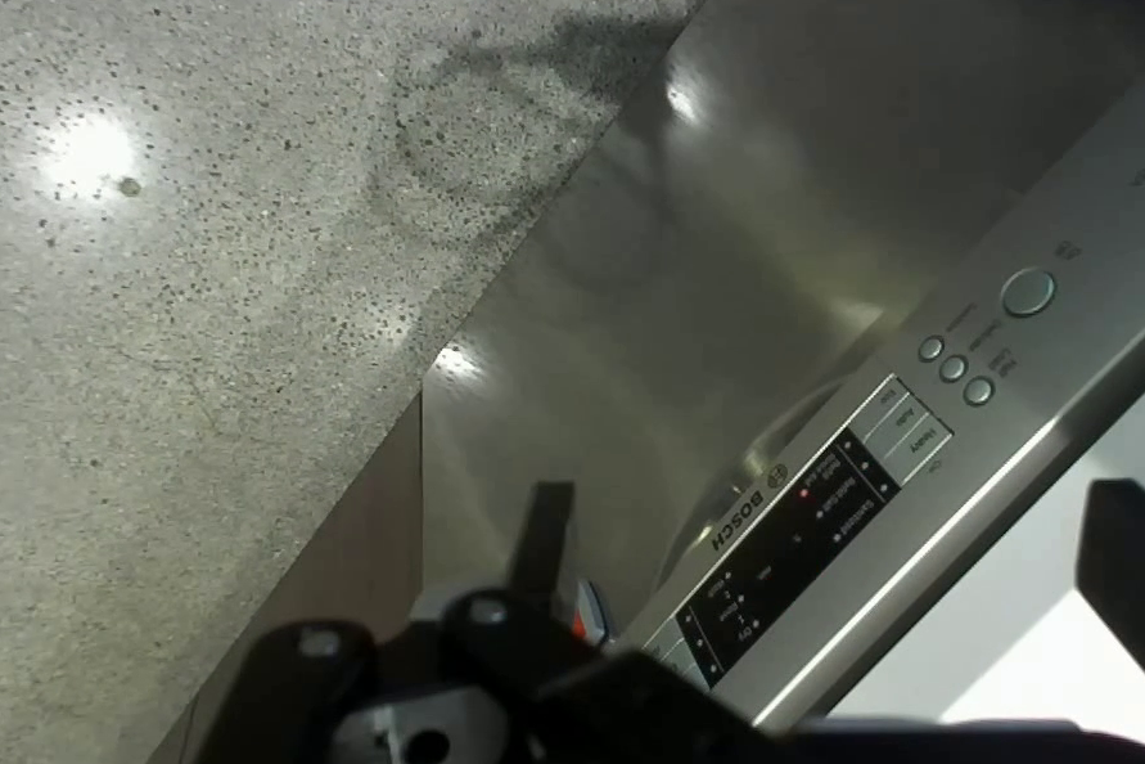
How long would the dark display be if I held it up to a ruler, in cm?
11.8

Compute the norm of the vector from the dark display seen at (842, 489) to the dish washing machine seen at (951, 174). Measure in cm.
18.4

